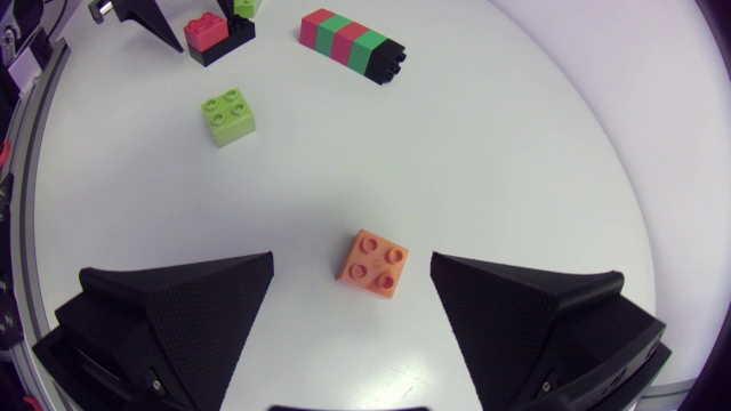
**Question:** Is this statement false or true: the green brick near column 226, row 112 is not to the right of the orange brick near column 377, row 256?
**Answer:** true

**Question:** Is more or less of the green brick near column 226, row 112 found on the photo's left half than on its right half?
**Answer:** more

